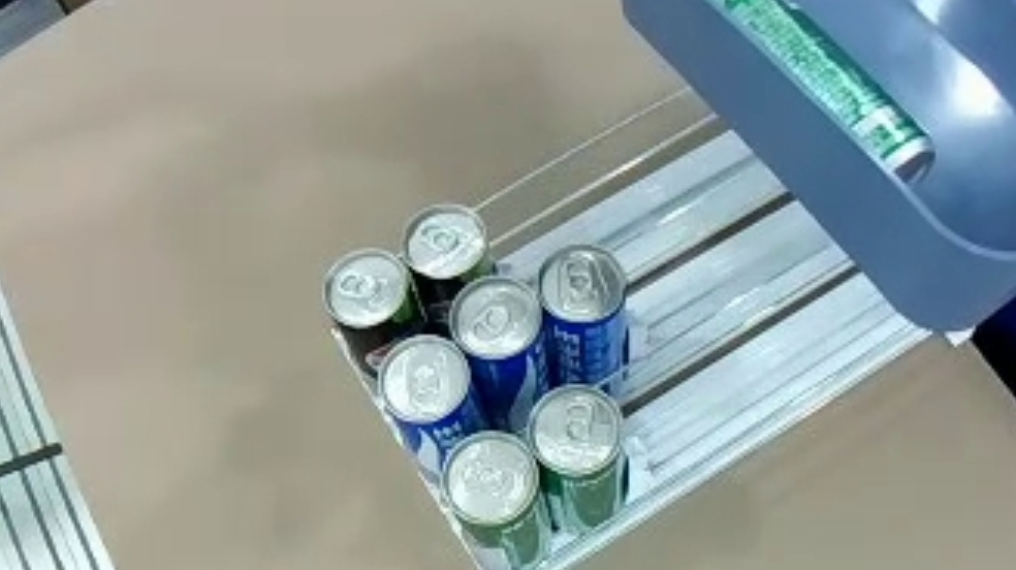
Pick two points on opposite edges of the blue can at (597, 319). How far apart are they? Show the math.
Real size ~ 4.6 cm
Edge pixels: (546, 319), (627, 319)
Apparent size = 627 - 546 = 81 px
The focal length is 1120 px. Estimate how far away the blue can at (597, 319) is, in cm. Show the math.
Depth = focal length * real size / apparent size = 1120 * 4.6 / 81 = 63.6 cm
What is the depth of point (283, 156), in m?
0.828
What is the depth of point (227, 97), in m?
0.850
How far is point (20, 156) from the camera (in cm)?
84.0
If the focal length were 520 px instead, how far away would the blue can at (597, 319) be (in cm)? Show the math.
Depth = focal length * real size / apparent size = 520 * 4.6 / 81 = 29.5 cm
